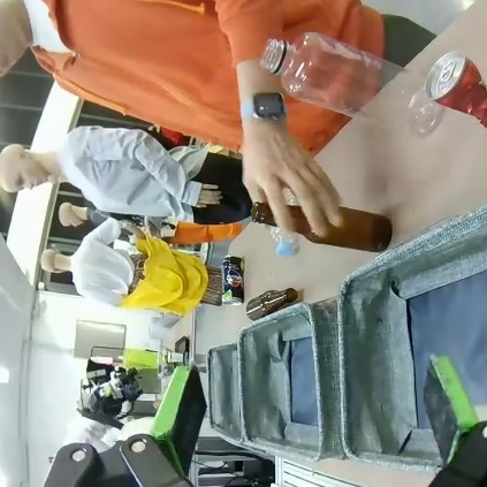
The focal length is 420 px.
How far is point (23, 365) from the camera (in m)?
4.28
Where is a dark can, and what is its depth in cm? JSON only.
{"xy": [234, 265], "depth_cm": 115.7}
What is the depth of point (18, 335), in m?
4.15
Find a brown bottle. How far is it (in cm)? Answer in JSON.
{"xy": [364, 230], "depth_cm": 54.5}
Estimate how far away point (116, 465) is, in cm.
9.1
